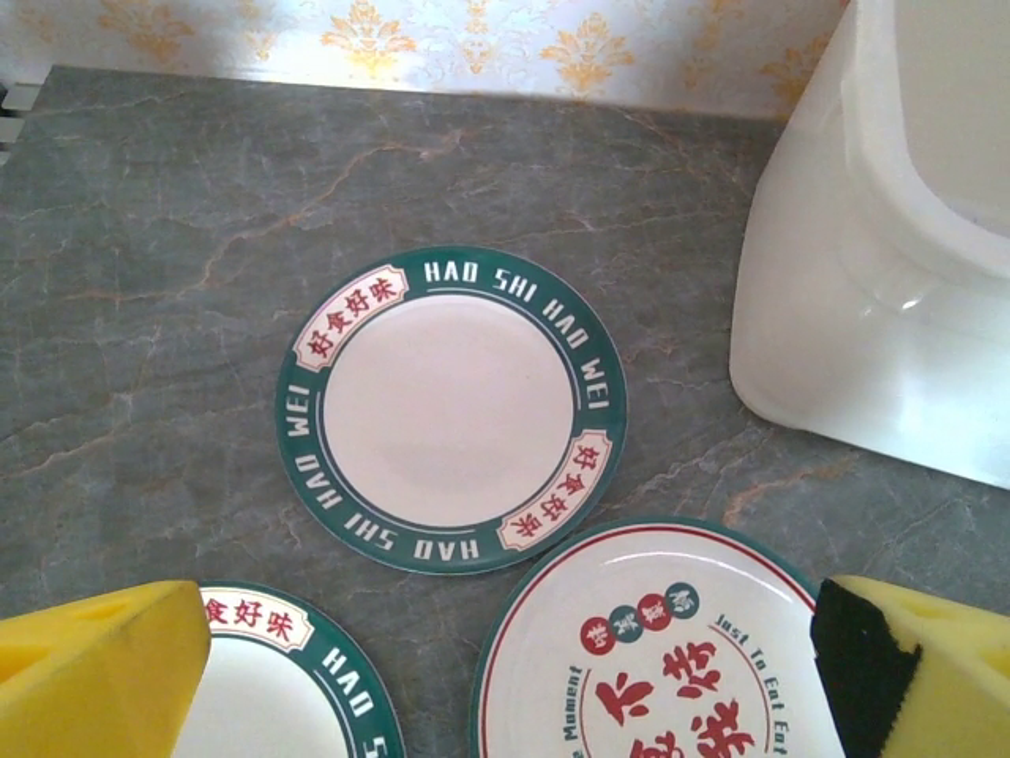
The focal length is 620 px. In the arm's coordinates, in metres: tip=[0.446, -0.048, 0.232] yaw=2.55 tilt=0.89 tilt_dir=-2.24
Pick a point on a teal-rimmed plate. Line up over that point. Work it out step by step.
Teal-rimmed plate: pixel (453, 398)
Where the gripper would land: (471, 647)
Error right in the image ~ -0.011 m
Error up in the image ~ 0.123 m
Image right, in the arm's axes = (cos(yaw), sin(yaw)) = (cos(2.55), sin(2.55)) = (-0.830, 0.558)
Image up, in the arm's axes = (-sin(yaw), cos(yaw)) = (-0.558, -0.830)
Move = error right * image right + error up * image up = -0.011 * (-0.830, 0.558) + 0.123 * (-0.558, -0.830) = (-0.060, -0.108) m
Goal = tip + move = (0.446, -0.048) + (-0.060, -0.108) = (0.386, -0.156) m
Length of the move = sqrt((-0.060)**2 + (-0.108)**2) = 0.124 m
Lined up before the move (within 0.02 m)? 0.124 >= 0.02, so no
